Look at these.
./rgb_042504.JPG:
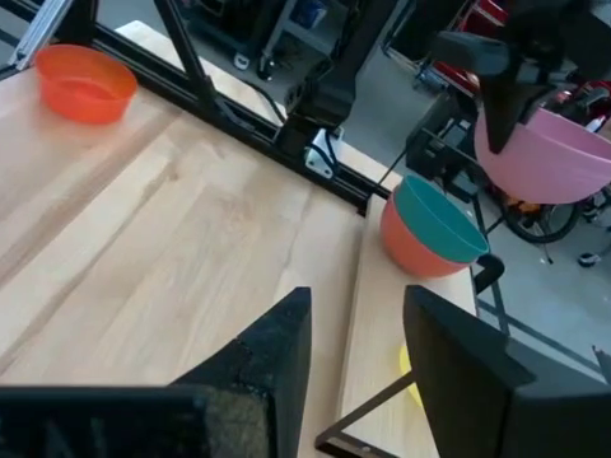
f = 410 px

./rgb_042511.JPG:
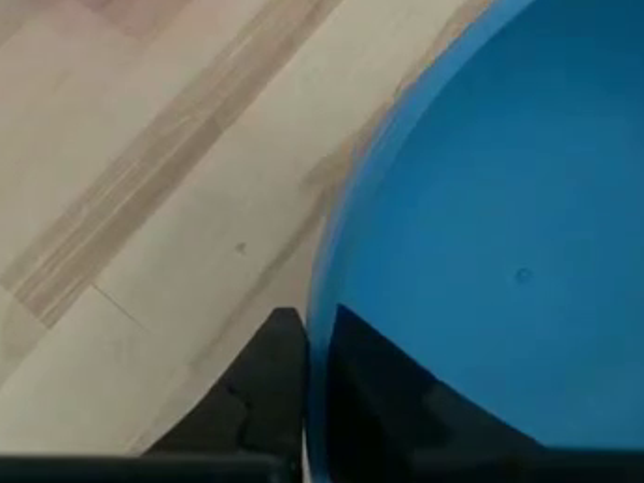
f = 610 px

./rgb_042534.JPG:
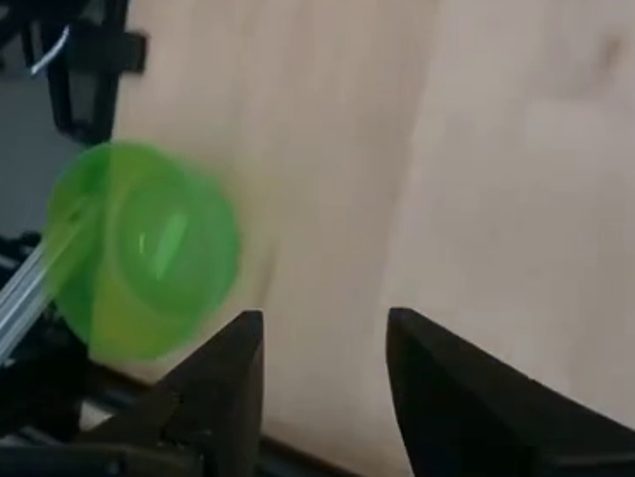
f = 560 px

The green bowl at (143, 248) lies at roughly 33.3 cm from the camera.
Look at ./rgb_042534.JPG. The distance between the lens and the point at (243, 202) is 31.6 cm.
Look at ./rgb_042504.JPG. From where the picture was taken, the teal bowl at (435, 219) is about 51.2 cm away.
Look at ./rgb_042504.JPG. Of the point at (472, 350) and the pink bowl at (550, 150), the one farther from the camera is the pink bowl at (550, 150).
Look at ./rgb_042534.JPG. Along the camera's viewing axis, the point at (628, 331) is 24.7 cm out.
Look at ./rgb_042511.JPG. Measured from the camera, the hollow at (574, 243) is 14.8 cm away.
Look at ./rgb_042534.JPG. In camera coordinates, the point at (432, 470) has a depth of 8.5 cm.
